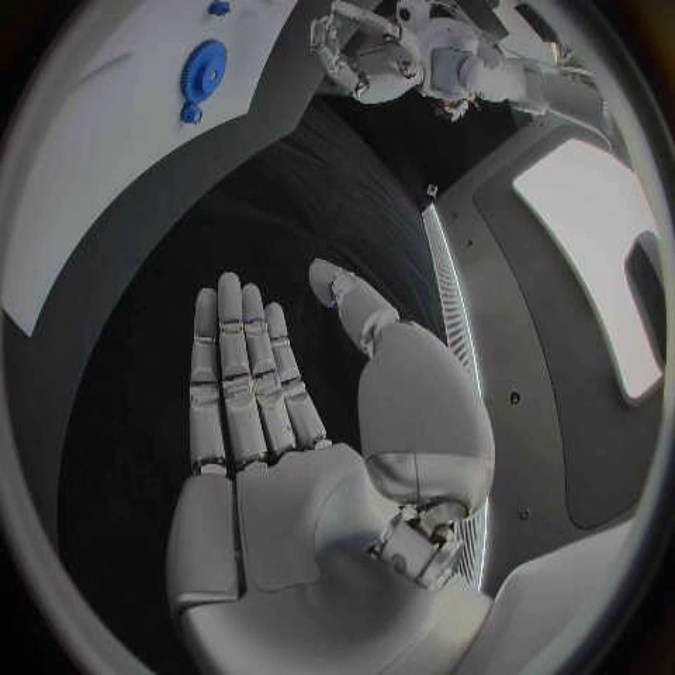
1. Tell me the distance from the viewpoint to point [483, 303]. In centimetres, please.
156.2 centimetres
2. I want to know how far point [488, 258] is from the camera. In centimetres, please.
160.2 centimetres
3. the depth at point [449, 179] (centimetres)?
232.4 centimetres
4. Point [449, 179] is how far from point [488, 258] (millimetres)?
1547 millimetres
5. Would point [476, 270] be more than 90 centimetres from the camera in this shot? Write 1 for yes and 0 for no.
1
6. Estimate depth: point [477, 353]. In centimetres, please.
147.6 centimetres
